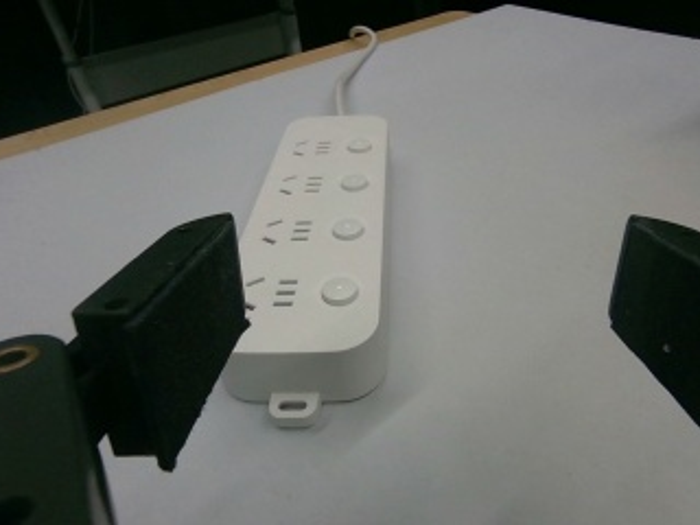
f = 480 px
Relative to the camera, point (110, 44) sits at a depth of 145.9 cm.
Measured from the camera, point (436, 305) is 22.7 cm away.
The z-distance from the camera to point (696, 401) is 7.6 cm.
The distance of point (696, 401) from point (68, 211) is about 35.1 cm.
Of point (18, 307) and point (515, 71), the one farther from the camera is point (515, 71).
The distance between the camera and point (68, 211) comes out to 32.5 cm.
The range from the camera to point (230, 267) is 9.9 cm.
